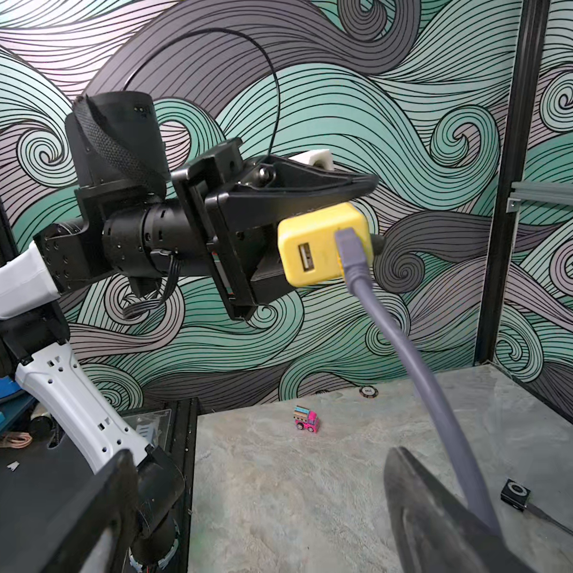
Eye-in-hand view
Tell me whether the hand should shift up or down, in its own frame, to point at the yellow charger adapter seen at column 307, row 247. Move up.
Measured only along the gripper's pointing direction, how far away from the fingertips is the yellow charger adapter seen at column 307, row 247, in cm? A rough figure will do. 7 cm more.
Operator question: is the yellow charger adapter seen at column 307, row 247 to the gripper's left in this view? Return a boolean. False
